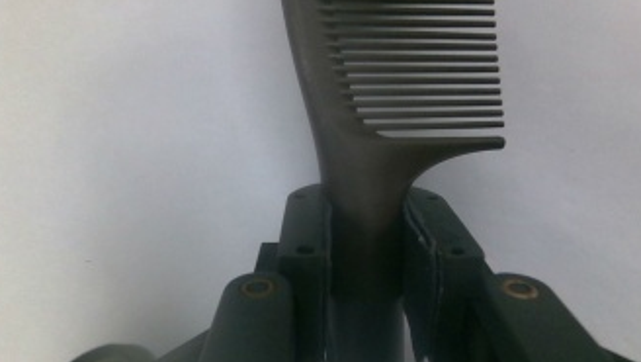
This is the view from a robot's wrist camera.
closer one? the comb seen at (399, 67) / the spot at (503, 49)
Answer:
The comb seen at (399, 67)
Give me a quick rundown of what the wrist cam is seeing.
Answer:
A dark comb is held upright by its handle between the two black gripper fingers. Its teeth point to the right and its top runs out of frame. The background is a plain, pale surface.
I'm trying to tell which is farther from the camera, the spot at (329, 192) or the spot at (253, 114).
Answer:
The spot at (253, 114)
Distance from camera: which is greater, the spot at (557, 165) or the spot at (239, 312)?
Answer:
The spot at (557, 165)
For this image, determine the depth of the spot at (427, 325). Report lengths in inches.
Answer:
3.0 in
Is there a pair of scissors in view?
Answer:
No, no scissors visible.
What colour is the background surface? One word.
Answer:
White
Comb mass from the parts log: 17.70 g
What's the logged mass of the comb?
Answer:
17.70 g
